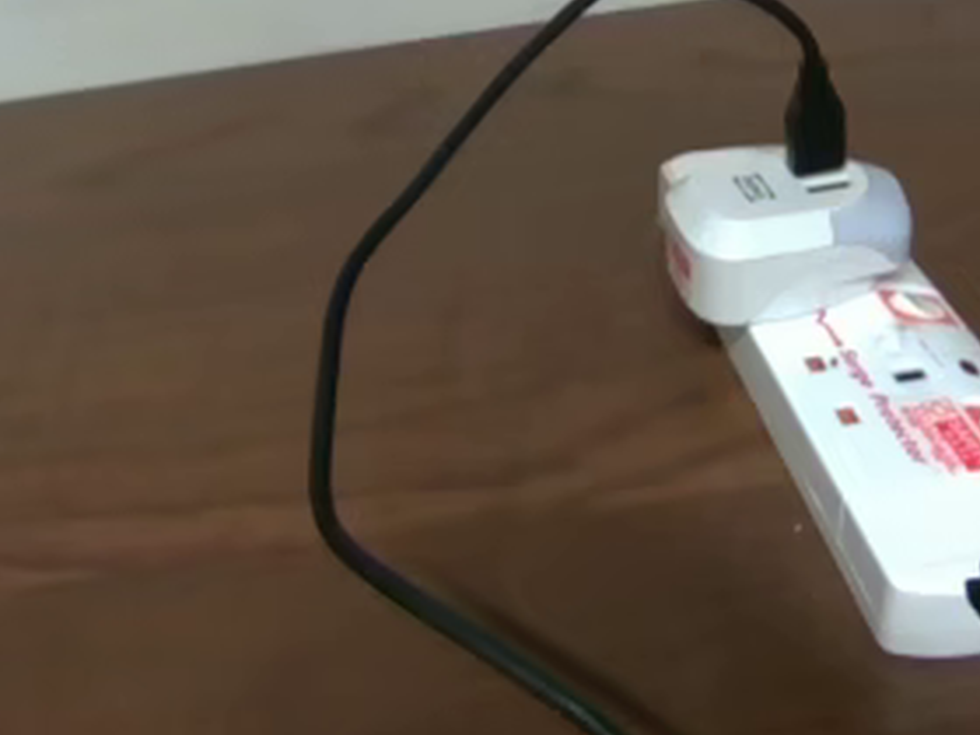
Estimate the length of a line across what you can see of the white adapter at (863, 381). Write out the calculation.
Physical size ≈ 6.4 cm
Opposite edges: (774, 442), (957, 319)
Size in the image = √((957 - 774)² + (442 - 319)²) = 220 px
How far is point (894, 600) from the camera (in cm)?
25.1
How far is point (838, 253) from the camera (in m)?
0.326
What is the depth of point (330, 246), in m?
0.448
